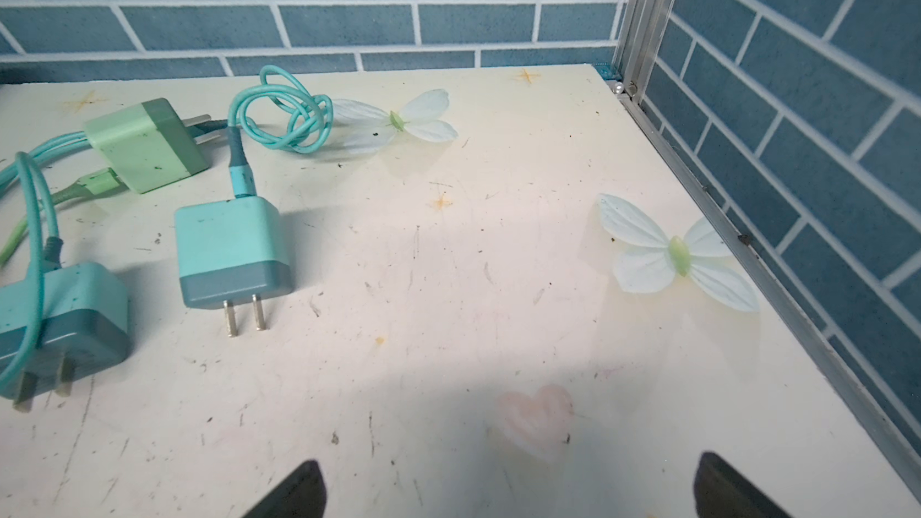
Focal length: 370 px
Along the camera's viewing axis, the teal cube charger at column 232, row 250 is 0.178 metres out.
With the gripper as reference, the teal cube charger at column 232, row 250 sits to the left.
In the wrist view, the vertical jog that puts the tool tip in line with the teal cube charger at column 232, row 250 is 0.012 metres up.
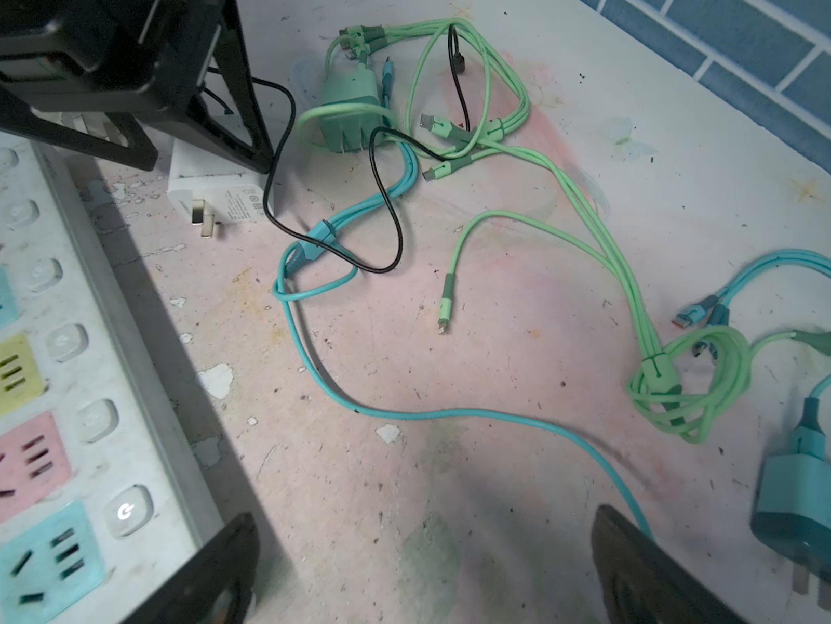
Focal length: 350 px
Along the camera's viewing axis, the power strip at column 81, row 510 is 0.144 metres out.
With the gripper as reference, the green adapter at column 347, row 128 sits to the left.
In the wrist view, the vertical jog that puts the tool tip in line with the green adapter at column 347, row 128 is 0.092 metres up.
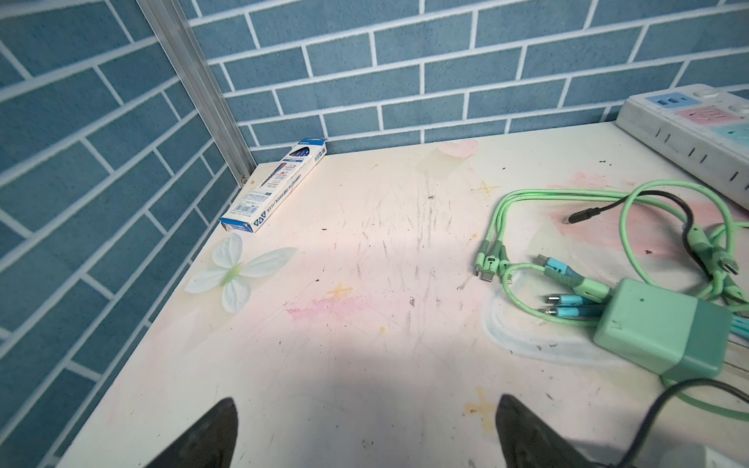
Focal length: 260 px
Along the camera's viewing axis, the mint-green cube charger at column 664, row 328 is 0.146 metres out.
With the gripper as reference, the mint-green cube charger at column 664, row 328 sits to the right.
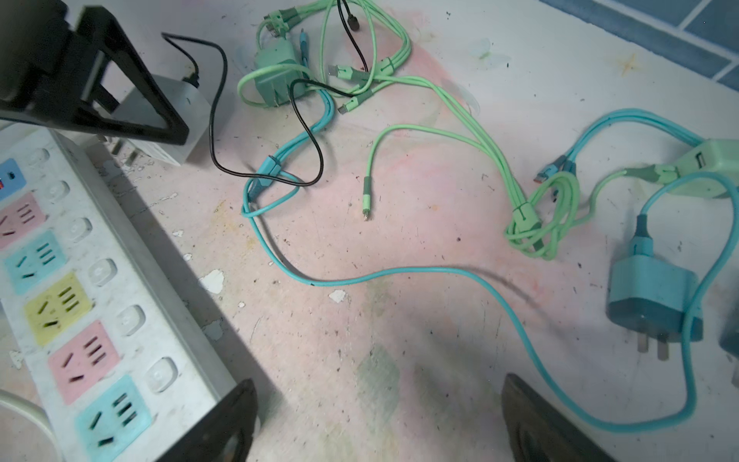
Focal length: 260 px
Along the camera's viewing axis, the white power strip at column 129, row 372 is 0.157 metres out.
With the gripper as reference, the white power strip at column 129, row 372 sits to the left.
